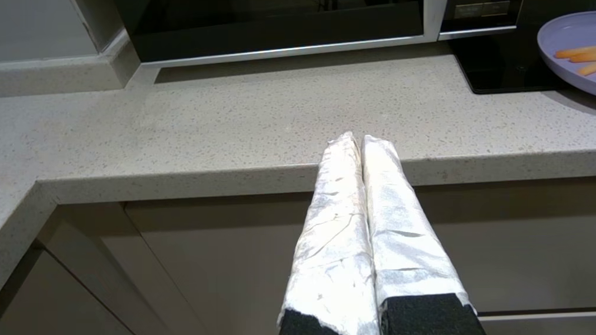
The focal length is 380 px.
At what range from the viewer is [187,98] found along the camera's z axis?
47.9 cm

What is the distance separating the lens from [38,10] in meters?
0.465

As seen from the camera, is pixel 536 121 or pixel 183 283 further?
pixel 183 283

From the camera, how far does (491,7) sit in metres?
0.432

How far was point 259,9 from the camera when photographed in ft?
1.514

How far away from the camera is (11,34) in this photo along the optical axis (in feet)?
1.611

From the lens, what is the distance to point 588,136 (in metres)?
0.347

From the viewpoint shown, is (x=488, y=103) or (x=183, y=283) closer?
(x=488, y=103)

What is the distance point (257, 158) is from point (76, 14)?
0.957 feet

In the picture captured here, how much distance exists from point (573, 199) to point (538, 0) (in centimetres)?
32.6

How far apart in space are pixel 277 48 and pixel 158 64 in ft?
0.523

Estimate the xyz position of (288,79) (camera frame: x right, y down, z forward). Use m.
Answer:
(-0.011, -0.111, 0.478)

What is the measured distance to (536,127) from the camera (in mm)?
364

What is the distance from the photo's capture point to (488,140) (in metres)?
0.362

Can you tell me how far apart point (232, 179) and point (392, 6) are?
0.905ft

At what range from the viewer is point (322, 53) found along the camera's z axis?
0.508 meters

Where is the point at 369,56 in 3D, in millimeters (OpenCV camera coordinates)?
(93, -144, 490)

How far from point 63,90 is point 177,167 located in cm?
25.4

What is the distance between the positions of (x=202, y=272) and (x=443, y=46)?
1.446ft

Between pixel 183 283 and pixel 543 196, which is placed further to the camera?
pixel 183 283

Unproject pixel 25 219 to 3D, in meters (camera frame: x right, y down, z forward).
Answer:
(-0.275, 0.053, 0.399)
